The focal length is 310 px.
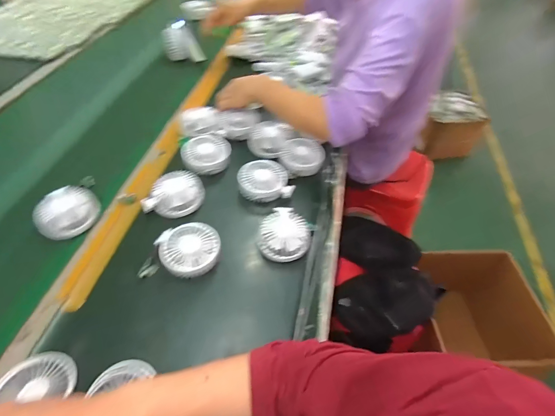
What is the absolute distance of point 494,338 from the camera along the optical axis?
3.681ft

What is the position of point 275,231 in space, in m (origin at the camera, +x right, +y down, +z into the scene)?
(-0.003, 0.040, 0.541)

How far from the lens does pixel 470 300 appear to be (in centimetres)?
117.5

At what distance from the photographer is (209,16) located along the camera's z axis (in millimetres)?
867

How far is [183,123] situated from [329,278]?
479mm

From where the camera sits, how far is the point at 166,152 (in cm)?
69.6

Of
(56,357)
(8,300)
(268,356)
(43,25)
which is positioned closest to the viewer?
(268,356)

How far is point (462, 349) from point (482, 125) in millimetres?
1108

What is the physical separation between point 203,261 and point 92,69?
0.797 meters

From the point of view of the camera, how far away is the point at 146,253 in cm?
54.2

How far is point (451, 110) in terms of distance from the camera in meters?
1.724

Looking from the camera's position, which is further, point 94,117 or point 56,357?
point 94,117

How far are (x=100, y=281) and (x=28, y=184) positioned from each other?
0.315 meters

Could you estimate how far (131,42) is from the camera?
3.222 feet

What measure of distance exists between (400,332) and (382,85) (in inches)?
20.92

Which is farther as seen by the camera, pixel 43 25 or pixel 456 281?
pixel 456 281

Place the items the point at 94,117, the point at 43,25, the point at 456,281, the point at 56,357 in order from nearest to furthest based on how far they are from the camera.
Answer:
1. the point at 56,357
2. the point at 94,117
3. the point at 43,25
4. the point at 456,281

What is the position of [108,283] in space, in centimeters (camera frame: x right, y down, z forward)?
(-26.9, 12.1, 49.8)

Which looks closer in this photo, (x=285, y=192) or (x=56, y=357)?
(x=56, y=357)

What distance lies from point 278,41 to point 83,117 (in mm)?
596

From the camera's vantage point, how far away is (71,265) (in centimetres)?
50.0

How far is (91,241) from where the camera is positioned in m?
0.525

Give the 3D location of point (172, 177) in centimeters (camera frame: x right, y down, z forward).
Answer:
(-20.3, -6.0, 60.5)
